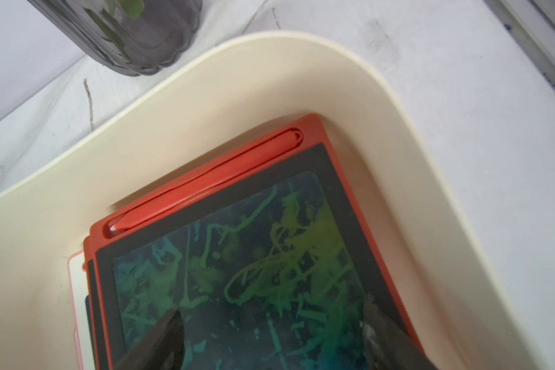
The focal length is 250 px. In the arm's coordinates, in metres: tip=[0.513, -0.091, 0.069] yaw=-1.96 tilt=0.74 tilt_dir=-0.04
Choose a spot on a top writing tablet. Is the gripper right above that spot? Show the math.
Top writing tablet: pixel (245, 289)
Spot straight below the gripper: (280, 311)
Gap right in the picture ≈ -0.017 m
Gap up in the picture ≈ 0.008 m
Picture right, in the arm's axes = (cos(yaw), sin(yaw)) = (cos(-1.96), sin(-1.96)) = (-0.379, -0.925)
Picture up, in the arm's axes = (-sin(yaw), cos(yaw)) = (0.925, -0.379)
Move = gap right × picture right + gap up × picture up = -0.017 × (-0.379, -0.925) + 0.008 × (0.925, -0.379) = (0.014, 0.013) m
New position = tip + move = (0.513, -0.091) + (0.014, 0.013) = (0.527, -0.078) m
Distance to move = √(0.014² + 0.013²) = 0.019 m
Lined up (within 0.02 m)? 0.019 < 0.02, so yes
